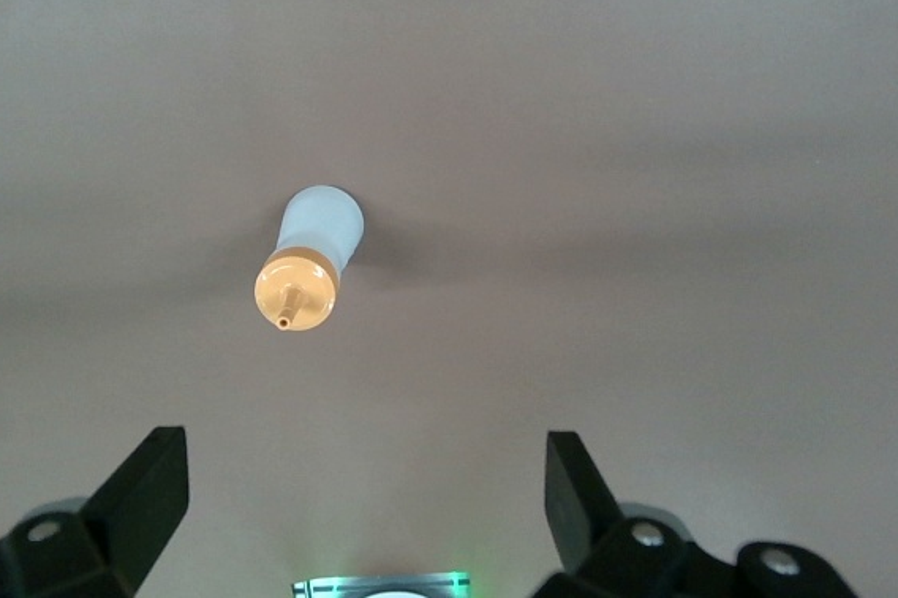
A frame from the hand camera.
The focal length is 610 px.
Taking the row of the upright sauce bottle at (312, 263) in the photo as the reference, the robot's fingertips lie below it.
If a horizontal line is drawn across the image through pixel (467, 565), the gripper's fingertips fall above it.
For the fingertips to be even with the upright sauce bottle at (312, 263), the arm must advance 0.231 m.
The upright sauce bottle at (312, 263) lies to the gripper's left.
